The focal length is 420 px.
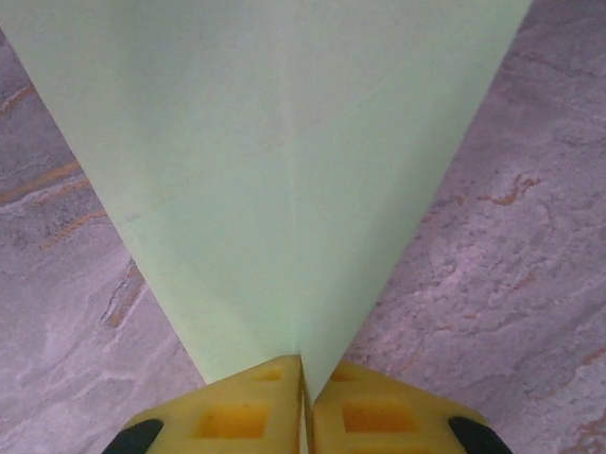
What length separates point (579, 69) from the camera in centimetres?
10.0

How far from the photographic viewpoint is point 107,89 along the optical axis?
0.280ft

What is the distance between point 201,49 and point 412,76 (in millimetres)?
47

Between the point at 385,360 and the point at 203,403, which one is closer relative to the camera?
the point at 203,403

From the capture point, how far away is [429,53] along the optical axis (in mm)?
95

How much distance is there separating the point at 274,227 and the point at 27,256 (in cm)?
5.4

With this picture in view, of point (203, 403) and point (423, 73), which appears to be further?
point (423, 73)

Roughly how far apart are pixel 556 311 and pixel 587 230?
0.021 metres

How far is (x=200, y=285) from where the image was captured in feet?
0.295

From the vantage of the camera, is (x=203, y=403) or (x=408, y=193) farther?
(x=408, y=193)

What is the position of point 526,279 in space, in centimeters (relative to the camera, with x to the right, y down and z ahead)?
(5.5, 1.3, 10.2)

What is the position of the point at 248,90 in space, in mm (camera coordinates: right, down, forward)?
(-11, -29, 86)

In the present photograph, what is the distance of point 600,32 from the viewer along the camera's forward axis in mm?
100

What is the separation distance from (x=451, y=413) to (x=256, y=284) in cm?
4.5

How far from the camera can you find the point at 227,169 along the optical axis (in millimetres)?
88

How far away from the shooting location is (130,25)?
0.274 feet

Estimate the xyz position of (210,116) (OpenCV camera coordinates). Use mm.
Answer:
(-19, -23, 86)

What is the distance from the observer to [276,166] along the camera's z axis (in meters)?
0.089

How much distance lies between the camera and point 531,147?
100 mm

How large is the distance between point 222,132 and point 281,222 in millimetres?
23
